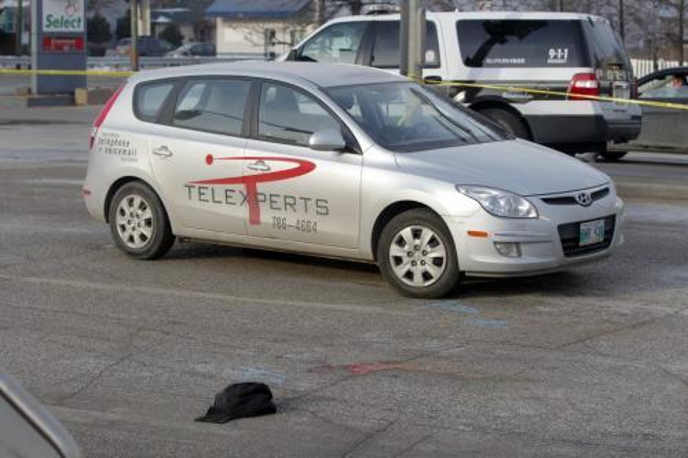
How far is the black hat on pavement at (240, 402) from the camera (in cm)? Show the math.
Endpoints: (194, 420), (276, 404)
Real size ≈ 38.3 cm
Apparent size = sqrt((276 - 194)^2 + (420 - 404)^2) = 84 px
Focal length ≈ 1340 px
Depth = focal length * real size / apparent size = 1340 * 38.3 / 84 = 611.0 cm
